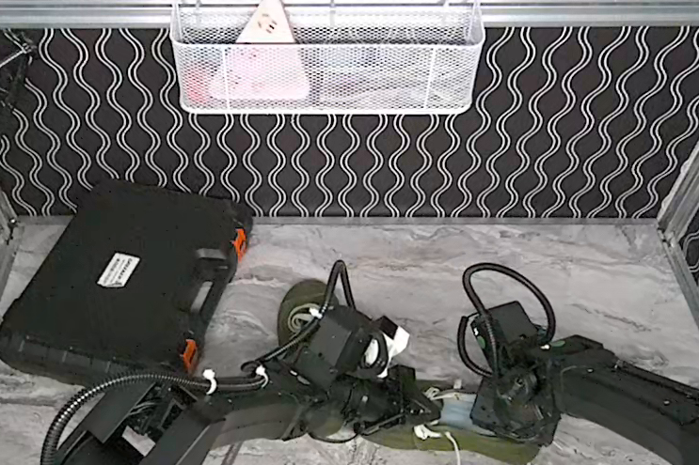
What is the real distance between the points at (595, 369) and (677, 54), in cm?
62.2
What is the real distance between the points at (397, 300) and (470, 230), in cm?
21.2
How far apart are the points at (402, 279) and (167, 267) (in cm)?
37.8
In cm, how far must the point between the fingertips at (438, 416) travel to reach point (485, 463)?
10.6
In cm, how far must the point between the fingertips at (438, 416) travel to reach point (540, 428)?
12.6
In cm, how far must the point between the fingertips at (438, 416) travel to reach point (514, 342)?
18.2
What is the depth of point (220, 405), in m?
0.59
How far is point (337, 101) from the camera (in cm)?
92.6
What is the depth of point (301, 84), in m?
0.91
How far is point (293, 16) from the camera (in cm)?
93.6
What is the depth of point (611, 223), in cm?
124.3
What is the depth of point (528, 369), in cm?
70.9
